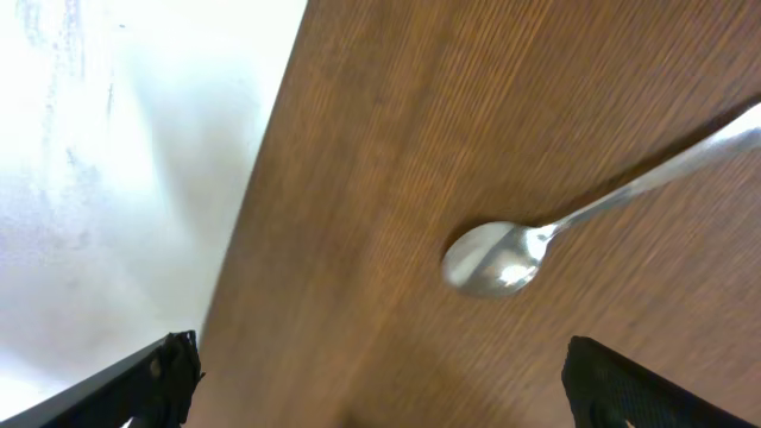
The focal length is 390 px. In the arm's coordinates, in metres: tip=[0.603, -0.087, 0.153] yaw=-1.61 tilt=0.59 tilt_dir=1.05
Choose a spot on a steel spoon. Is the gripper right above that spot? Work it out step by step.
Steel spoon: pixel (495, 256)
Going straight down, the gripper lands at: (508, 238)
Offset right in the image ≈ -0.007 m
Offset up in the image ≈ -0.011 m
Image right, in the arm's axes = (cos(yaw), sin(yaw)) = (cos(-1.61), sin(-1.61)) = (-0.039, -0.999)
Image up, in the arm's axes = (-sin(yaw), cos(yaw)) = (0.999, -0.039)
Move = offset right × image right + offset up × image up = -0.007 × (-0.039, -0.999) + (-0.011) × (0.999, -0.039) = (-0.011, 0.007) m
Goal = tip + move = (0.603, -0.087) + (-0.011, 0.007) = (0.592, -0.080) m
Distance to move = √((-0.011)² + 0.007²) = 0.013 m
Lined up (within 0.02 m)? 0.013 < 0.02, so yes
